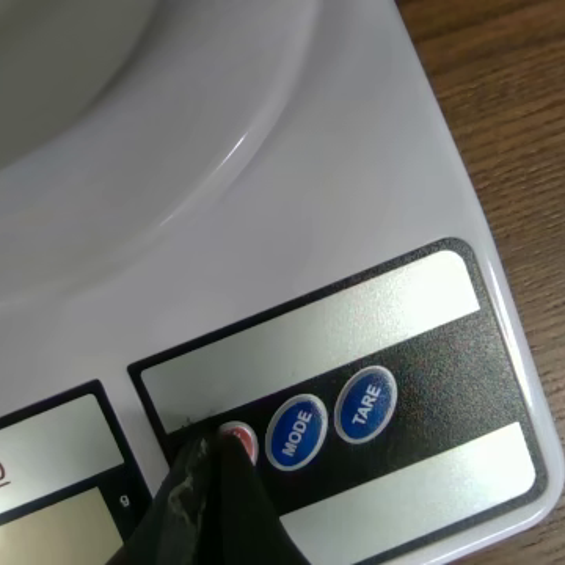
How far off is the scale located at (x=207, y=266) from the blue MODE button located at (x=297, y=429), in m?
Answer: 0.036m
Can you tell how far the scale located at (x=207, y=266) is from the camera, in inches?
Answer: 3.7in
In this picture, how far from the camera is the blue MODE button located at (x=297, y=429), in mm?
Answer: 98mm
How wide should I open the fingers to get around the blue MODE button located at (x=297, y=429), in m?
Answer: 0.011m
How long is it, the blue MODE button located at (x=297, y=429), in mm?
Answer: 16mm
